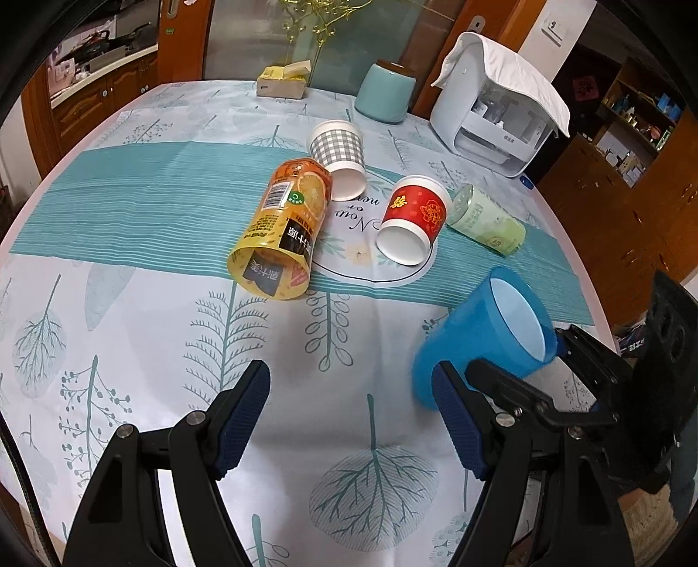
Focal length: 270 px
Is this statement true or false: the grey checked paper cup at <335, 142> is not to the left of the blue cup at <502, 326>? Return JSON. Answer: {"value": "false"}
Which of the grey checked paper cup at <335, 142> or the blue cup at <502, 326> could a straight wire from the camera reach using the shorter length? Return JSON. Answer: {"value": "the blue cup"}
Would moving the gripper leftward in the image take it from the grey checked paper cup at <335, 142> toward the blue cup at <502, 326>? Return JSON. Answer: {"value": "no"}
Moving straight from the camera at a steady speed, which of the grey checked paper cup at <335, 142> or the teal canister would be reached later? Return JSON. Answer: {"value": "the teal canister"}
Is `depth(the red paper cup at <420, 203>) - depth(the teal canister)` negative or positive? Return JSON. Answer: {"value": "negative"}
